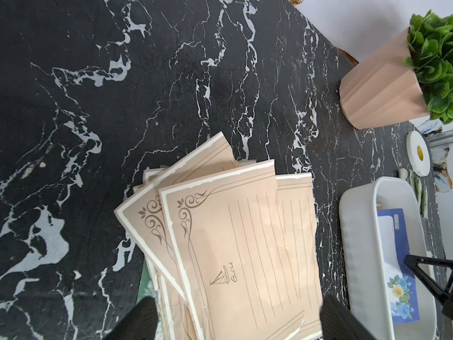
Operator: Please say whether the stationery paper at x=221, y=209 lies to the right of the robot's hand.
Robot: No.
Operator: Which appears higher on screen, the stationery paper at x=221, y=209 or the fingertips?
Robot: The stationery paper at x=221, y=209 is higher in the camera image.
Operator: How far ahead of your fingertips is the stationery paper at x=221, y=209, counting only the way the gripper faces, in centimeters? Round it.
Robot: About 12cm along the axis.
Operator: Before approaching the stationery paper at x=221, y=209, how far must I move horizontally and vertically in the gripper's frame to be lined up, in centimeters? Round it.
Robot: It's 2cm to the left and 3cm down.
